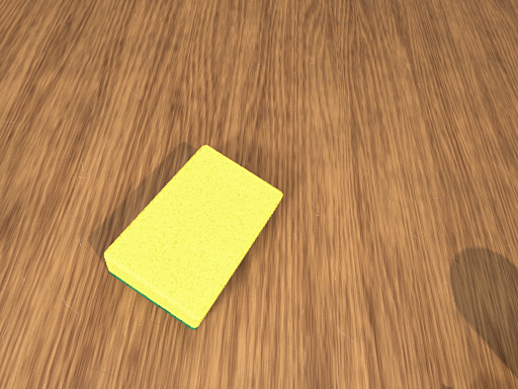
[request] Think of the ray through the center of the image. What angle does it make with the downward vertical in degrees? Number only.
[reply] 33
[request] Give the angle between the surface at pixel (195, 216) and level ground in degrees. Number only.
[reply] 0
